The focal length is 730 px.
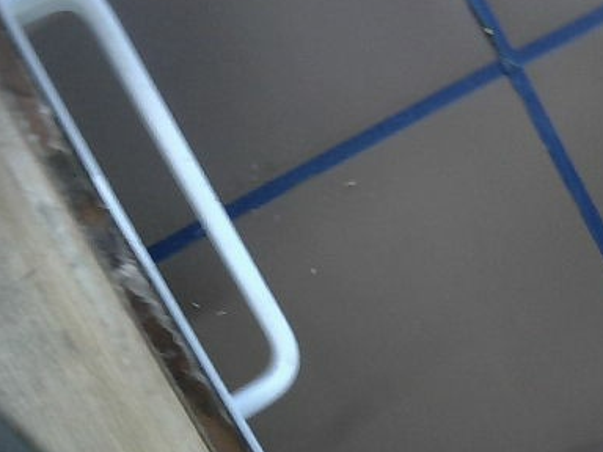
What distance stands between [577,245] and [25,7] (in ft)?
1.04

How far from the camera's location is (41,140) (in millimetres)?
214

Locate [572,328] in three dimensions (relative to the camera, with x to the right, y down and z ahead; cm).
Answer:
(15.3, 5.8, 42.1)

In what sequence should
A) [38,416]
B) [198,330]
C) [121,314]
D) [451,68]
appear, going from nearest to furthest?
[121,314] < [38,416] < [198,330] < [451,68]

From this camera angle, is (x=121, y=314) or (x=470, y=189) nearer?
(x=121, y=314)

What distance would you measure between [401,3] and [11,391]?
0.29m

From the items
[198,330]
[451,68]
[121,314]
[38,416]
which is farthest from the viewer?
[451,68]

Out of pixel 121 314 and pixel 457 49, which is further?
pixel 457 49

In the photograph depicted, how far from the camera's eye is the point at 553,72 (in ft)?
1.40

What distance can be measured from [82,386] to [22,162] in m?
0.09

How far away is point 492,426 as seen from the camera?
41.2 cm

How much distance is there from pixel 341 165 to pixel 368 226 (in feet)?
0.12

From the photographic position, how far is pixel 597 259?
0.42 m

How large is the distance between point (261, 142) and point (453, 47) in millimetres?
120

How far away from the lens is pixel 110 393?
273mm

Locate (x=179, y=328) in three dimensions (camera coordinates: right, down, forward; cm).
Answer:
(-3.8, 3.2, 22.5)

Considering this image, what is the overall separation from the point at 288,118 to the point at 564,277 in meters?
0.18

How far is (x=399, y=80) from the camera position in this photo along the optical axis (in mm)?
414

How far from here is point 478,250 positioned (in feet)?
1.36

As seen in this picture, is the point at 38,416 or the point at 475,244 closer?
the point at 38,416

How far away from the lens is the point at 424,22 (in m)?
0.42

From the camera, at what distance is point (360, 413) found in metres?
0.40

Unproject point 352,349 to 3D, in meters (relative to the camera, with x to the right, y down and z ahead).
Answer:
(0.028, 0.068, 0.403)
